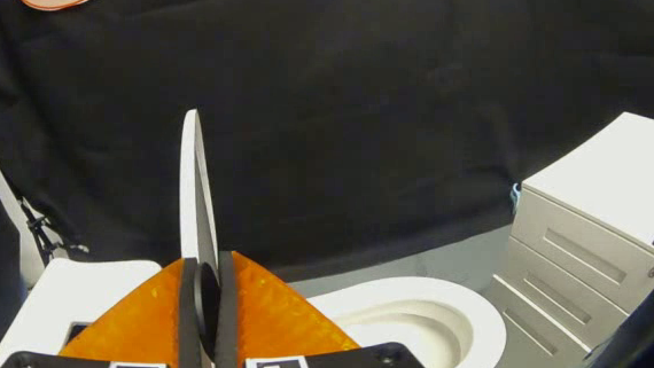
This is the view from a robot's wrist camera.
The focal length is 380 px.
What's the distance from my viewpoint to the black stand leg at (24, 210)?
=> 3.4 feet
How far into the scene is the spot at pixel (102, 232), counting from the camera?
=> 4.1 feet
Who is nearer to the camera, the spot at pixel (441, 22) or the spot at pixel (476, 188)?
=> The spot at pixel (441, 22)
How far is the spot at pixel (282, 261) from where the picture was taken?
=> 4.9 feet
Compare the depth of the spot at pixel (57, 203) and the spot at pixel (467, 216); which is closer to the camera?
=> The spot at pixel (57, 203)
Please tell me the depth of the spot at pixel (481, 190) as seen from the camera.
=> 5.2 feet
